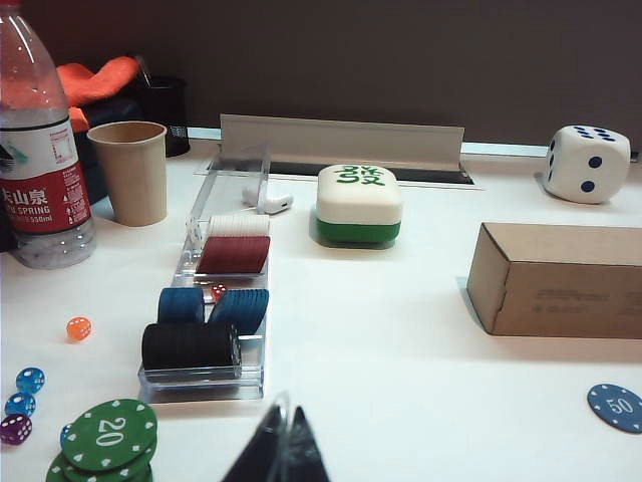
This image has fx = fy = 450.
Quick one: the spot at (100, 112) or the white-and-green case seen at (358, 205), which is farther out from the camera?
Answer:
spot at (100, 112)
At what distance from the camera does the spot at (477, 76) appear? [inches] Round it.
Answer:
26
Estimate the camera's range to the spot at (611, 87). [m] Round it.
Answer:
0.68
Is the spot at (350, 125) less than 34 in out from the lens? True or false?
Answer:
true
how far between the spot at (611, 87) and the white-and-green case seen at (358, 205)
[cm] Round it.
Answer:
50
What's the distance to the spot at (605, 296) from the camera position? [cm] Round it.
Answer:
34
